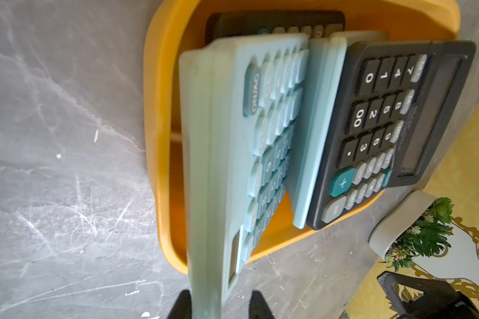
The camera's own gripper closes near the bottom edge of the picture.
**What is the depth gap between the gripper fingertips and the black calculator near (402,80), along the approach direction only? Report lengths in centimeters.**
10.2 cm.

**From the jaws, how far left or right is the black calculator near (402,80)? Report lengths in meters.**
Right 0.120 m.

